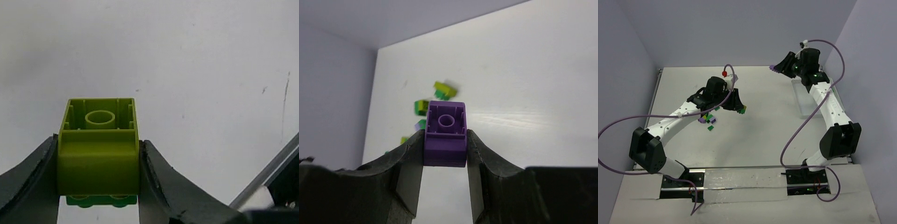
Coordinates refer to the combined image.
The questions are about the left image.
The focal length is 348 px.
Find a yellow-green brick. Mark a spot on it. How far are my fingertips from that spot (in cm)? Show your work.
Where the fingertips would meet: at (100, 144), depth ~ 14.9 cm
Yellow-green brick: at (97, 141), depth ~ 13.6 cm
Ahead = object depth - fingertip depth = 13.6 - 14.9 = -1.3 cm
Right of the fingertips ~ 0.0 cm
Down from the fingertips ~ -0.3 cm
Distance = sqrt(ahead**2 + right**2 + down**2) = sqrt((-1.3)**2 + 0.0**2 + (-0.3)**2) = 1.3 cm
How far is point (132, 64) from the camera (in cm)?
36.0
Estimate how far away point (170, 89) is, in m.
0.38
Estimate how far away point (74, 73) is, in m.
0.33
